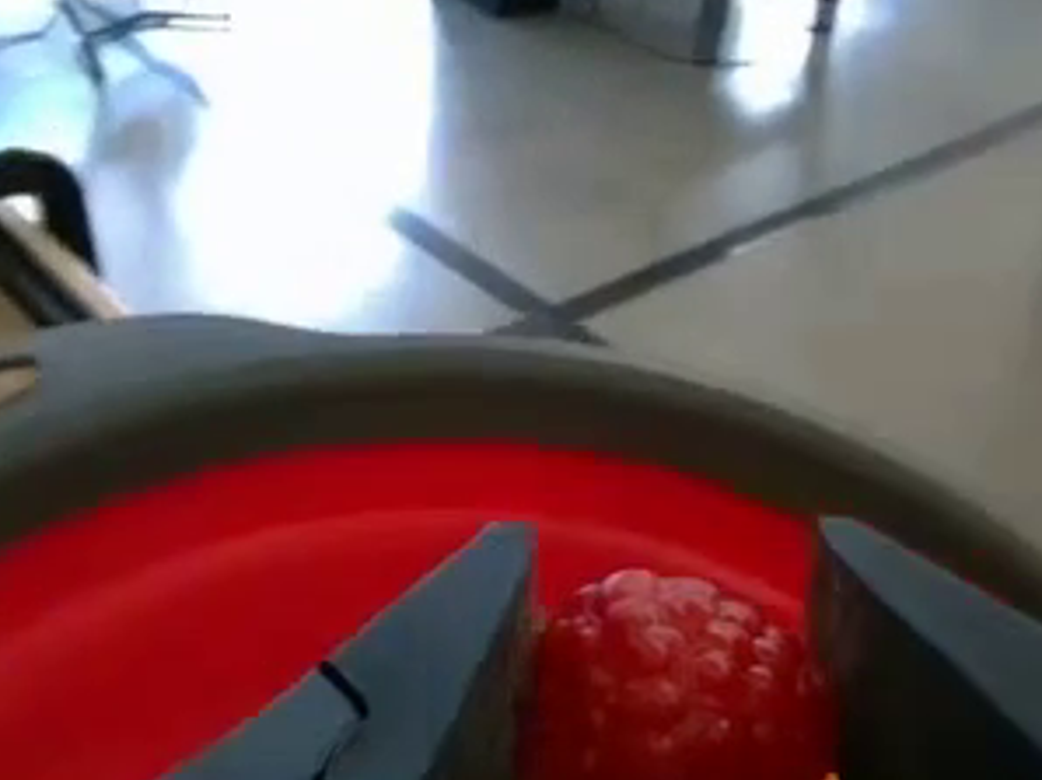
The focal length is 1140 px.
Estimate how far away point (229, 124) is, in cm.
270.4
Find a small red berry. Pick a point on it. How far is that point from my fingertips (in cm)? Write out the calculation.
Where the fingertips would meet: at (693, 586), depth ≈ 10.9 cm
Small red berry: at (676, 739), depth ≈ 8.9 cm
Forward = object depth − fingertip depth = 8.9 − 10.9 = -2.0 cm
Right of the fingertips ≈ -0.3 cm
Down from the fingertips ≈ 0.9 cm
Distance = √(forward² + right² + down²) = √((-2.0)² + (-0.3)² + 0.9²) = 2.2 cm
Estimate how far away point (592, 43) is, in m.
3.351
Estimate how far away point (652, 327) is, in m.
2.145
